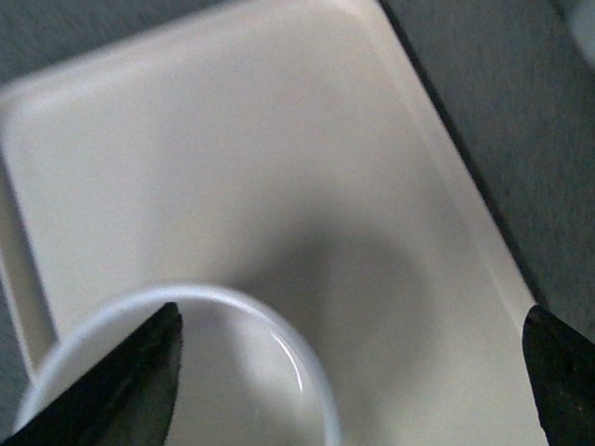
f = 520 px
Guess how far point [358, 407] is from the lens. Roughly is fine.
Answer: 264 millimetres
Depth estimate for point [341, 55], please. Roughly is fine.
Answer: 324 millimetres
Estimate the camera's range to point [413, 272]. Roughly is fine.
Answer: 286 millimetres
